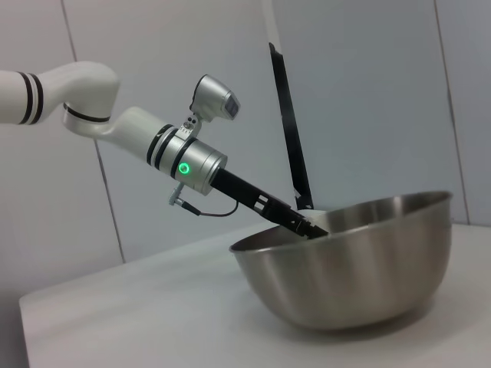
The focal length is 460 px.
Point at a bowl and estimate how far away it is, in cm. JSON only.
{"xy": [380, 262], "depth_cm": 36.9}
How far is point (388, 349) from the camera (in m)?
0.382
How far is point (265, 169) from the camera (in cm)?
109.7
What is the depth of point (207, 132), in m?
1.013
